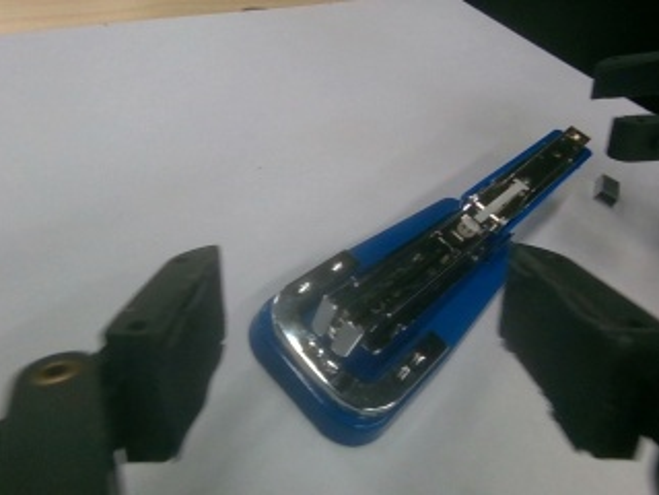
- Please compare the spot at (3,355) and the spot at (110,244) and say which is nearer to the camera.
- the spot at (3,355)
- Does the spot at (637,475) lie beyond 3.2 inches of the camera? Write 1 for yes and 0 for no.
- 1
- Is the spot at (103,322) nearer the camera than the spot at (309,145) is? Write 1 for yes and 0 for no.
- 1
